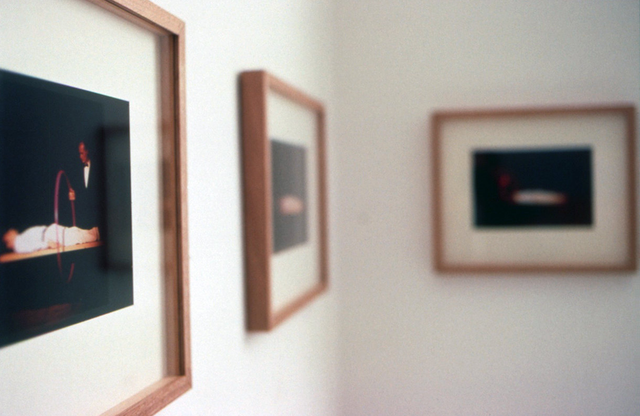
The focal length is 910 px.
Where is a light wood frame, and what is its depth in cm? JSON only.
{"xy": [263, 198], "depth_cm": 155.3}
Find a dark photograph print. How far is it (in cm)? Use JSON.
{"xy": [533, 187], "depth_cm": 214.0}
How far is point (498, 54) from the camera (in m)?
2.122
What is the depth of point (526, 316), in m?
2.144
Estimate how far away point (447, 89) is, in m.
2.185
